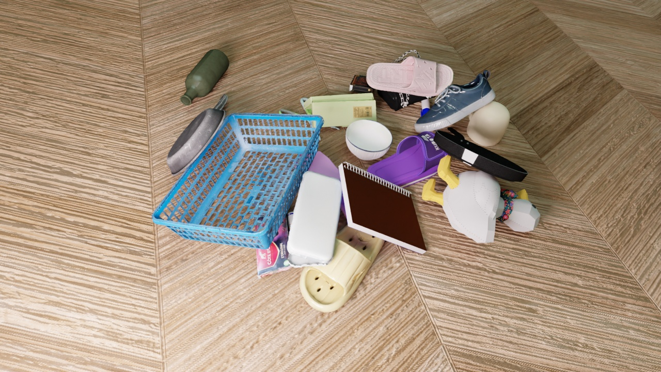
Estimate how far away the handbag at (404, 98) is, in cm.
134.0
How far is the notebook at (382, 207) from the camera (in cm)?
102.8
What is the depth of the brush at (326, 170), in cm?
108.8
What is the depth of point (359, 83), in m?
1.357
